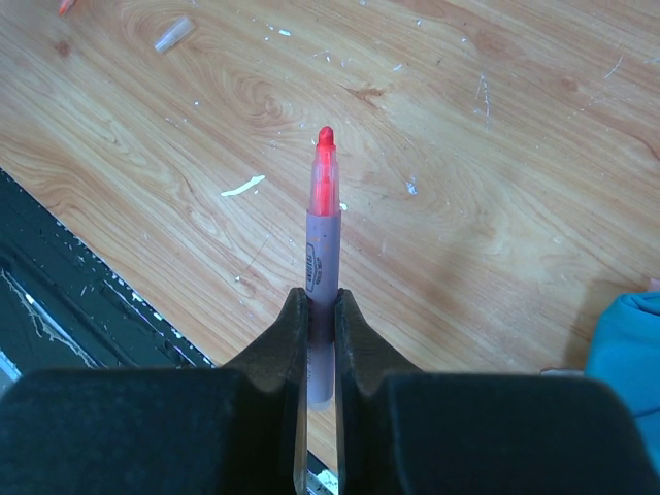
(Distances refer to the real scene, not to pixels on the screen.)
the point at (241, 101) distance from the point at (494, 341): 0.22 m
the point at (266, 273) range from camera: 0.26 m
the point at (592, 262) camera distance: 0.21 m
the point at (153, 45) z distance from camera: 0.30 m
